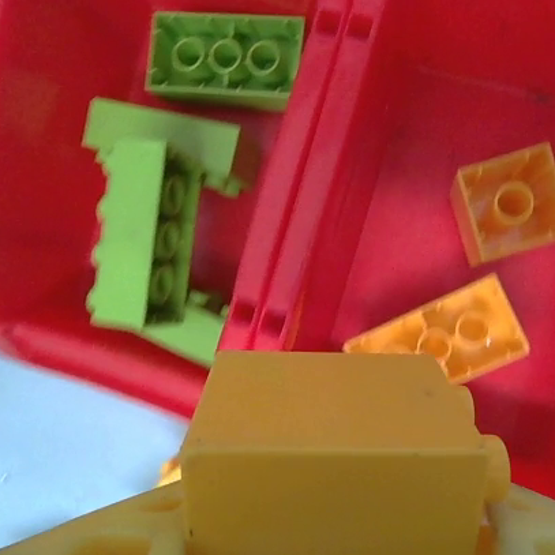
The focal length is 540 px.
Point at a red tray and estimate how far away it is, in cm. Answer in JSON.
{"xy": [7, 235], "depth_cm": 20.0}
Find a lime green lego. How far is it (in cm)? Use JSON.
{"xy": [225, 153], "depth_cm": 20.7}
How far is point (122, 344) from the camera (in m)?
0.21
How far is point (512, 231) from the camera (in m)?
0.18
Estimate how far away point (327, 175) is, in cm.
15.6
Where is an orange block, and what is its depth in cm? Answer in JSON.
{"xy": [507, 197], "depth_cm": 18.5}
